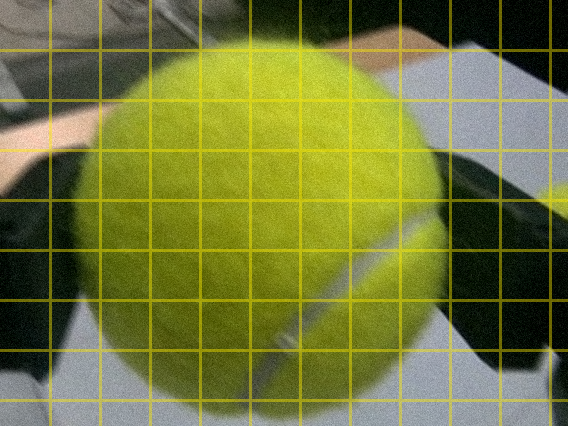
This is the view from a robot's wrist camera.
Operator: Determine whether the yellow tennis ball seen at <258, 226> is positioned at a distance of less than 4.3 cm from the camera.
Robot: No
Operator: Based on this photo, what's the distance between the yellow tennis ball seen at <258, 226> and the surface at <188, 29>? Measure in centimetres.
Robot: 202.2 cm
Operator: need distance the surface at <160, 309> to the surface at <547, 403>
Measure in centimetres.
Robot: 29.2 cm
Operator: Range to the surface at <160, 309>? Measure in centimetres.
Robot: 7.6 cm
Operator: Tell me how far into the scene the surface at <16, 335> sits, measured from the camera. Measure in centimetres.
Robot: 7.5 cm
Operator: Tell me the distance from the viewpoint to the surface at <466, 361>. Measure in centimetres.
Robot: 30.1 cm
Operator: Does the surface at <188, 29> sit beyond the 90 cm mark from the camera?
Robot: Yes
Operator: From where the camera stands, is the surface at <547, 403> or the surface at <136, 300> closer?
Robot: The surface at <136, 300>
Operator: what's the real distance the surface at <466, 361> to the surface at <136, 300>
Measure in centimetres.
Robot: 27.1 cm
